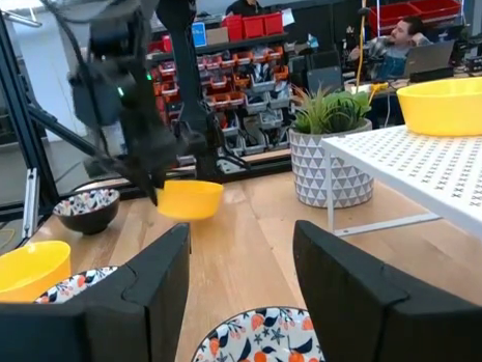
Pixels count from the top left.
Prompt: camera to the yellow mini bowl @ (461, 107) distance pls
[millimetres] Use a full sentence.
Response: The depth of the yellow mini bowl @ (461, 107) is 339 millimetres.

Prompt: Tell me how far the end effector's fingertips are from the patterned bowl @ (268, 334). [millimetres] Use a full sentence.
Response: The gap from the gripper tips to the patterned bowl @ (268, 334) is around 194 millimetres.

Prompt: To point the jaws dead-on at the yellow mini bowl @ (461, 107), how much should they move horizontally and vertically in the end effector's frame, in millimetres? Use a full sentence.
Response: In the wrist camera view, aligning the jaws with the yellow mini bowl @ (461, 107) takes a move of 247 millimetres to the right and 4 millimetres up.

